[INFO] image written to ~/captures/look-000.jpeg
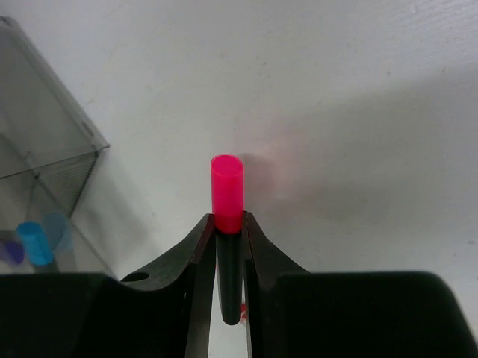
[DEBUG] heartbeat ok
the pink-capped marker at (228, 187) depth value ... 13.5 cm.
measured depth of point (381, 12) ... 11.1 cm.
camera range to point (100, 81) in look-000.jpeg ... 22.3 cm.
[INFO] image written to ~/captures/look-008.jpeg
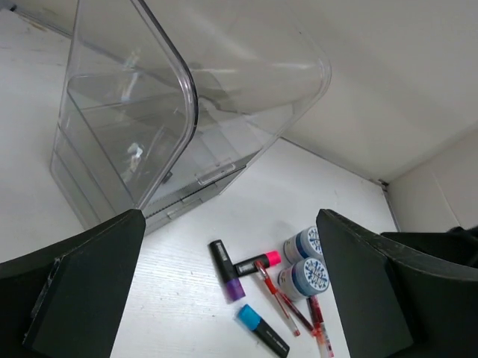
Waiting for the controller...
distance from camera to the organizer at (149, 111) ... 23.4 cm.
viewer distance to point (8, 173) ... 39.5 cm.
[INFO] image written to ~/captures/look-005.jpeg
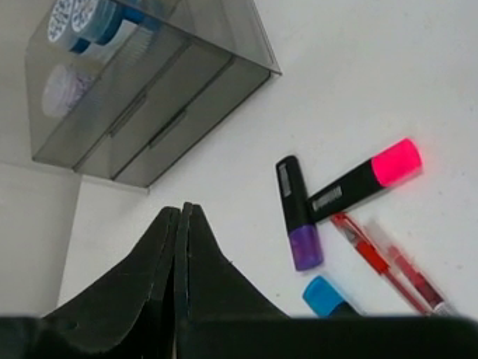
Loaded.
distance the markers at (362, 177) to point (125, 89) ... 24.3 cm.
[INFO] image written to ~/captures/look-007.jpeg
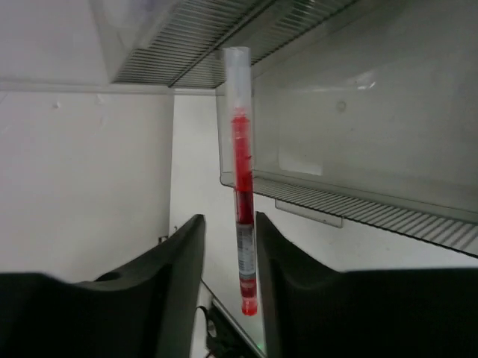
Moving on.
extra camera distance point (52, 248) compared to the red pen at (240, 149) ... 35.5 cm.
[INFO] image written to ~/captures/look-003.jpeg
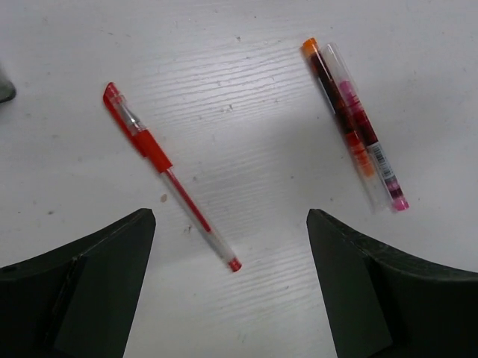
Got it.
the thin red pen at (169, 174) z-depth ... 19.7 cm.
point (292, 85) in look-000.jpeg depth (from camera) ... 14.1 cm.
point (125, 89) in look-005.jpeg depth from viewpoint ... 53.4 cm.
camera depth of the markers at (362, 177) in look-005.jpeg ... 44.1 cm.
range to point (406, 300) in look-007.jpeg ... 3.1 cm.
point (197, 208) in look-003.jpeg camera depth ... 20.2 cm.
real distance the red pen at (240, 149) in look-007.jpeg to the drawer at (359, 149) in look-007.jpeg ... 14.1 cm.
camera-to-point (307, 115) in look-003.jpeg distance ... 21.9 cm.
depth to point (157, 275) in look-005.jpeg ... 9.5 cm.
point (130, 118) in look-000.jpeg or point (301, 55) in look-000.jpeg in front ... Point (301, 55) in look-000.jpeg.
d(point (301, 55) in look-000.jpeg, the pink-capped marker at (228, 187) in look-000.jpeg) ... 6.8 cm.
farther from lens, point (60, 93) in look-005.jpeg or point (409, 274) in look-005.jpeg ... Point (60, 93) in look-005.jpeg.
